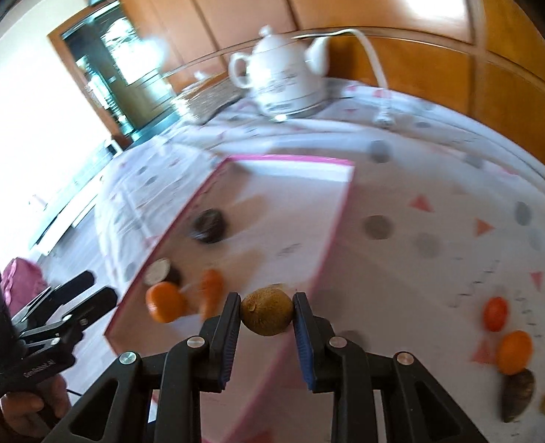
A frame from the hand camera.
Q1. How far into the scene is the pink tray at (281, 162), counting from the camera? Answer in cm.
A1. 28.8

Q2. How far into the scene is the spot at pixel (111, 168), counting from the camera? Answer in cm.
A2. 56.7

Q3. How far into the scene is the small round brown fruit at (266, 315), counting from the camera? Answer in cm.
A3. 10.1

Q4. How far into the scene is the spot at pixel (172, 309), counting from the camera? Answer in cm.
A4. 18.7

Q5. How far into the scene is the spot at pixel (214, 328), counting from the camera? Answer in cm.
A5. 8.6

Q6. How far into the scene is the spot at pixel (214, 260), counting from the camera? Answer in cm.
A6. 24.3

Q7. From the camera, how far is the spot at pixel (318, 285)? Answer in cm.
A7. 19.3

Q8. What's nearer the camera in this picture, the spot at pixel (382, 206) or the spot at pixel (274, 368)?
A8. spot at pixel (274, 368)

